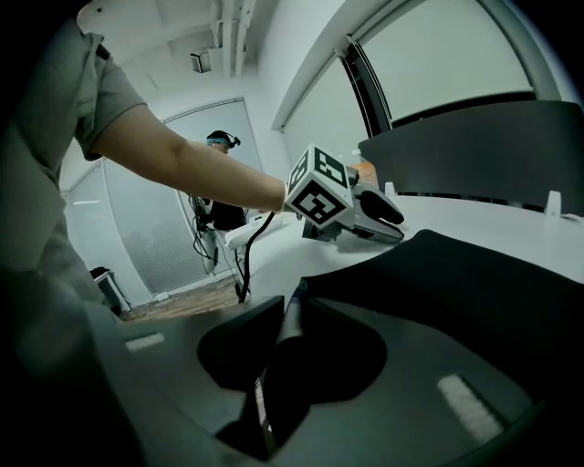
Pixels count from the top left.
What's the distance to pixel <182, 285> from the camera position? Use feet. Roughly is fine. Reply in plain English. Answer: Its depth is about 5 ft.
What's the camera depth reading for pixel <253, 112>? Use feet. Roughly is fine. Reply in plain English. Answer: Depth: 5 ft.
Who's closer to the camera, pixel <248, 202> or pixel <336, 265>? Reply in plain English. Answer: That's pixel <336, 265>.
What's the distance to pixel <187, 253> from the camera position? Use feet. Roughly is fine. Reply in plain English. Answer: I'd say 5 ft.
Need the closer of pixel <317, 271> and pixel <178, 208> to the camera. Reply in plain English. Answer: Pixel <317, 271> is nearer the lens.
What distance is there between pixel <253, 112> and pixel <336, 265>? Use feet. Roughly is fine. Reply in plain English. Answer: ~7 ft
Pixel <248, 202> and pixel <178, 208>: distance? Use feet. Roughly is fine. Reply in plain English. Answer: ~6 ft
